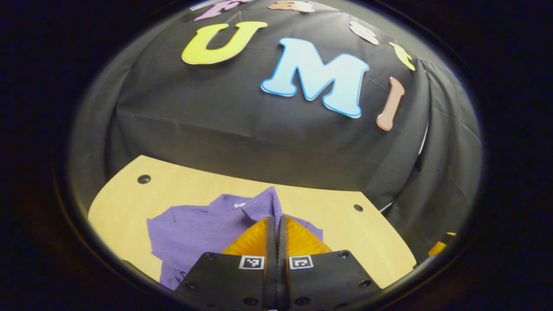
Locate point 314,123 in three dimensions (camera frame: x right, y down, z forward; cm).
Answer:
(14.2, -14.8, 48.8)

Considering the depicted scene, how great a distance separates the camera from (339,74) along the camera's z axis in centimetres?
40.3

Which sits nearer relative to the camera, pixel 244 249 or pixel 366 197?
pixel 244 249

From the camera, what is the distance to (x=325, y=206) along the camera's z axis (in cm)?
51.3

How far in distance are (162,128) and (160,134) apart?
1.43 inches

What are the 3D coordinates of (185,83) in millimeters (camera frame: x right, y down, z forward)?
(-369, -345, 392)

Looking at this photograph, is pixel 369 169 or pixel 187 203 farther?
pixel 369 169

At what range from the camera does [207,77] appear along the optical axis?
0.389 metres

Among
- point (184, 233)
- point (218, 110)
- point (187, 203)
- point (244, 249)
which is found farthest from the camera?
point (218, 110)

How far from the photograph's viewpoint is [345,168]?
1.992ft

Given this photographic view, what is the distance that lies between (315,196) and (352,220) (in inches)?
8.12

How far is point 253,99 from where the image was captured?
1.385 ft

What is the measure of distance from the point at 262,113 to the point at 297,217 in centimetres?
41.3

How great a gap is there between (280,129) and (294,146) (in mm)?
96

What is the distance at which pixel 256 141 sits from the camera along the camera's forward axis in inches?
19.63

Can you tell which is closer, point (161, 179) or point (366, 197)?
point (161, 179)

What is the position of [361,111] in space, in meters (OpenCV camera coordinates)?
(0.360, -0.225, 0.478)

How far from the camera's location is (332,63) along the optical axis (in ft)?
1.253

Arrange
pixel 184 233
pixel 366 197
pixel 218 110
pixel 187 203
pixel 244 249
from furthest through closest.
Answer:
pixel 366 197 > pixel 218 110 > pixel 187 203 > pixel 184 233 > pixel 244 249

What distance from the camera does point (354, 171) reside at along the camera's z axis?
62.0 centimetres

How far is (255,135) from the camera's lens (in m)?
0.486

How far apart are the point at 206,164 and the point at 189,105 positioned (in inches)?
11.31

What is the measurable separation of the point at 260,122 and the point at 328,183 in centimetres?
45.6
